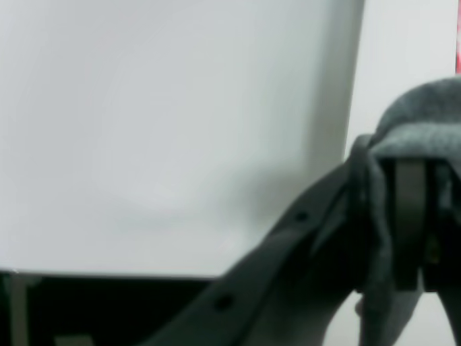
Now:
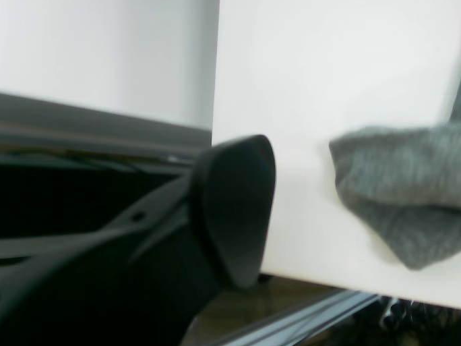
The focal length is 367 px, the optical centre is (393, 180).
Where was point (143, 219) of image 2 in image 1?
on the gripper
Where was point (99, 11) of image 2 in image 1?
[235, 201]
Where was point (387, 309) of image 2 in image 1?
out of view
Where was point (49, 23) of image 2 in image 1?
[201, 216]
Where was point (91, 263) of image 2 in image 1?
on the gripper
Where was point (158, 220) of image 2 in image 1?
on the gripper
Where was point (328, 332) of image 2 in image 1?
out of view
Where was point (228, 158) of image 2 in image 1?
on the gripper
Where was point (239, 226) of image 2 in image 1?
on the gripper
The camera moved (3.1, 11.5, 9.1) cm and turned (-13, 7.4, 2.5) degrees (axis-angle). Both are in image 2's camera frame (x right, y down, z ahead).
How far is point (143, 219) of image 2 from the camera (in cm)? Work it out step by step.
In image 1: it moves with the camera, so can't triangulate
Estimated depth ≈ 7.0 cm
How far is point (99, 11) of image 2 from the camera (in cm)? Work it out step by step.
In image 1: (235, 201)
Lens distortion: too large to triangulate
Estimated depth ≈ 40.8 cm
